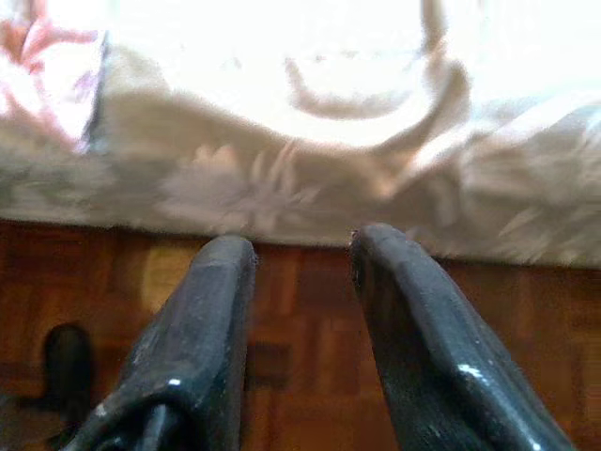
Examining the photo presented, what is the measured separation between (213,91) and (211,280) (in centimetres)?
23.7

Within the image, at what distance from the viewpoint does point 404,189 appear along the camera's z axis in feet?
1.125

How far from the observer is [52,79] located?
25.5 centimetres

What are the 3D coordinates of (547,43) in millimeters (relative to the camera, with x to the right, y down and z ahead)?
(192, -136, 280)

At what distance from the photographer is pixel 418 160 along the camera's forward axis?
307 mm

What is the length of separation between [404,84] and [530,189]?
0.570 feet

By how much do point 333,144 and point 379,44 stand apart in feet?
0.261

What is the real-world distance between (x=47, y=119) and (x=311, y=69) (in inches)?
7.83

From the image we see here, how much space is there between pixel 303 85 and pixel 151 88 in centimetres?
11.2

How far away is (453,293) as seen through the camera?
0.064 meters

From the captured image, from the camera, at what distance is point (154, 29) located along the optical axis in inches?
10.30

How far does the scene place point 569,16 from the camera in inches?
11.10

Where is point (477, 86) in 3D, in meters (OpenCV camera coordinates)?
(0.138, -0.102, 0.280)

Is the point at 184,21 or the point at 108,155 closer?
the point at 184,21

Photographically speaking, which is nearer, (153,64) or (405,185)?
(153,64)

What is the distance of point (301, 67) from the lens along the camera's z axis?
27.3 cm

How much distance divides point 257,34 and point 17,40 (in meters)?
0.160

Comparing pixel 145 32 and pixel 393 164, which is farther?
pixel 393 164

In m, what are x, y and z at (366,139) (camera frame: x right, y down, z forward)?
(0.055, -0.065, 0.293)

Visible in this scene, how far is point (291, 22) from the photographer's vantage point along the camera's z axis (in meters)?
0.270

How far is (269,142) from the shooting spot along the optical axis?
0.984 ft
